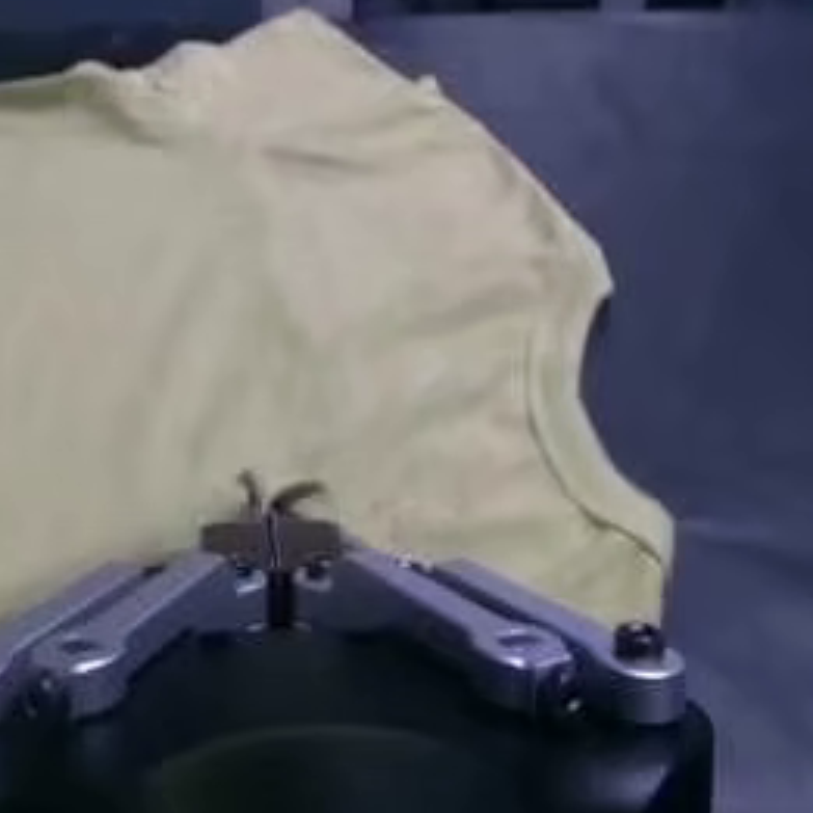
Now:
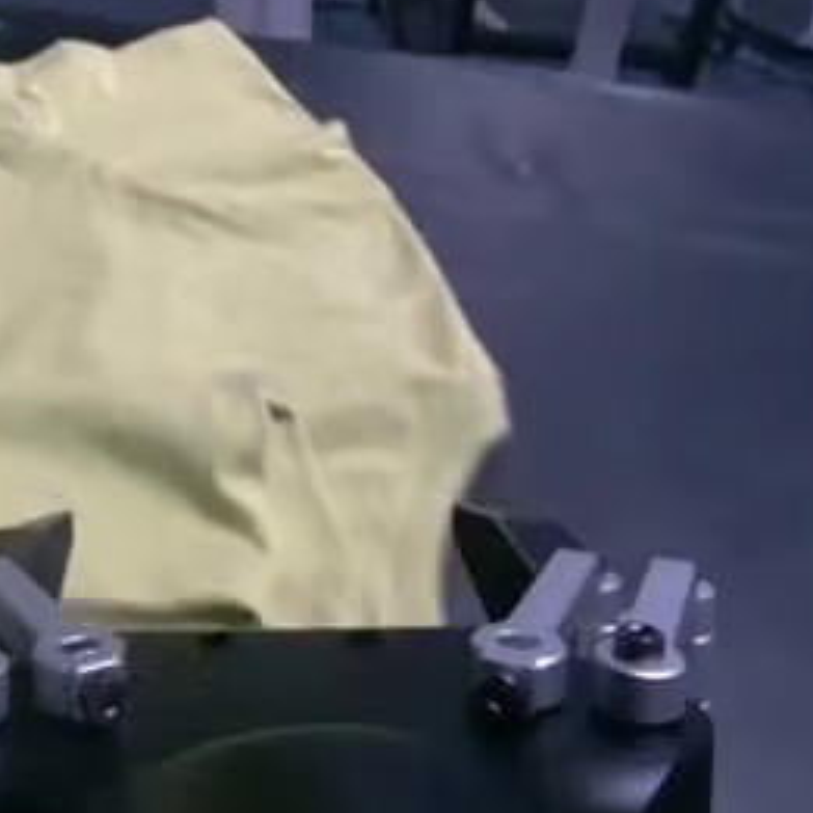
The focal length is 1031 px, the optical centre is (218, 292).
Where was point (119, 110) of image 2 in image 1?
[243, 91]
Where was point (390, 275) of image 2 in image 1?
[495, 188]
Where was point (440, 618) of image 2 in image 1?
[587, 422]
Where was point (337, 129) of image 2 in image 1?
[429, 82]
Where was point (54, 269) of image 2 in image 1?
[225, 220]
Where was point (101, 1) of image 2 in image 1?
[134, 19]
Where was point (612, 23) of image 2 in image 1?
out of view
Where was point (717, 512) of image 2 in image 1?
[791, 326]
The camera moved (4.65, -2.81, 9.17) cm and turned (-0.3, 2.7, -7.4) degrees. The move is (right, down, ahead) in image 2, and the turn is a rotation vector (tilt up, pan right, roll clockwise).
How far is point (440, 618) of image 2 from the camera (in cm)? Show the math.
Same point in image 1: (587, 422)
Lens distortion: small
Without the rotation = (587, 422) rotated by (0.3, -2.7, 7.4) degrees = (514, 457)
Parallax in y = 457 - 618 = -161 px
Pixels from centre = 457 - 292 = 165 px
Depth = (focal length * move down - pixels from centre * move ahead) / parallax = (1031 * (-2.81) - 165 * 9.17) / (-161) = (-2897.11 - 1513.05) / (-161) = -4410.16 / (-161) = 27.4 cm
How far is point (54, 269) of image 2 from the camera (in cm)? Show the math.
Same point in image 1: (225, 220)
Lens distortion: small
Without the rotation = (225, 220) rotated by (0.3, -2.7, 7.4) degrees = (186, 213)
Parallax in x = 186 - 54 = 132 px
Pixels from centre = 186 - 218 = -32 px
Depth = (focal length * move right - pixels from centre * move ahead) / parallax = (1031 * 4.65 - (-32) * 9.17) / 132 = (4794.15 - (-293.44)) / 132 = 5087.59 / 132 = 38.5 cm
